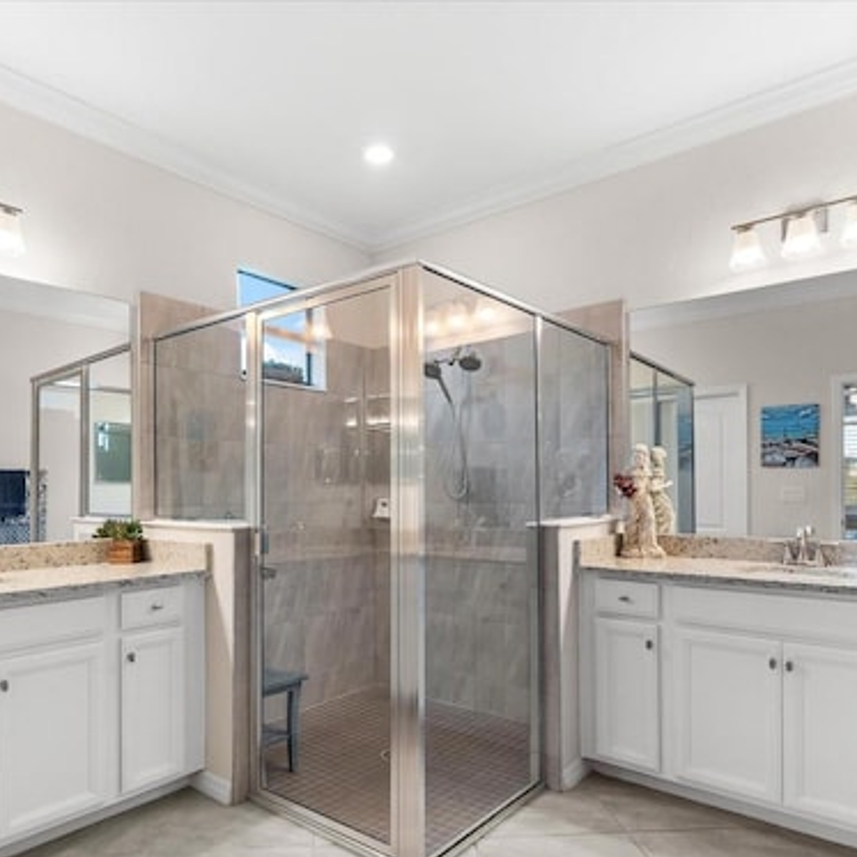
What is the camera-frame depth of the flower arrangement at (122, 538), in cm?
295.9
